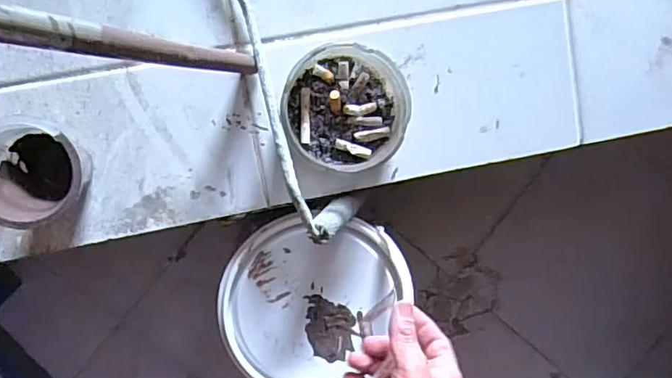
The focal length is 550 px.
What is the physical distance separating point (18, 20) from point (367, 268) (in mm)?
372

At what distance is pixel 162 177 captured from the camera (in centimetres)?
47.0

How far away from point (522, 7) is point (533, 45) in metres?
0.036

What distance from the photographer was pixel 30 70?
17.80 inches

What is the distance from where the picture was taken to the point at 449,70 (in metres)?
0.513

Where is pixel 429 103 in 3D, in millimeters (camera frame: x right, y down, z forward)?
(85, -78, 510)

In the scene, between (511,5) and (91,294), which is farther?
(91,294)

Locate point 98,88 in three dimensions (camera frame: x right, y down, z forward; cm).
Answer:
(-20.0, -8.4, 45.9)

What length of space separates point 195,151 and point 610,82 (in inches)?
15.73

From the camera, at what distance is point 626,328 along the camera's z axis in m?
0.800

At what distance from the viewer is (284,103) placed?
45.3cm

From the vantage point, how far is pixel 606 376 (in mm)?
800

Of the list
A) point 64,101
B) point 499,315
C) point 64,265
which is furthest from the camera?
point 499,315

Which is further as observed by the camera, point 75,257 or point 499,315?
point 499,315

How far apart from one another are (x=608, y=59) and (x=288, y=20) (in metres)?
0.309

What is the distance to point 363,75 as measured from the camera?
48.0cm

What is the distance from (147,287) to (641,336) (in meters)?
0.699

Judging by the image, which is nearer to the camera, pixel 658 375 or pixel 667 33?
pixel 667 33

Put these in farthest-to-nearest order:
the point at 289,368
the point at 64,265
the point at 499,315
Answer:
the point at 499,315, the point at 64,265, the point at 289,368

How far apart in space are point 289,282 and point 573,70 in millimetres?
337

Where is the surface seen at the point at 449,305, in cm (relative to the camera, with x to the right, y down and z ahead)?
(15.3, 15.7, 74.6)

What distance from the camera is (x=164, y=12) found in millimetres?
463

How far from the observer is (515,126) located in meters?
0.528
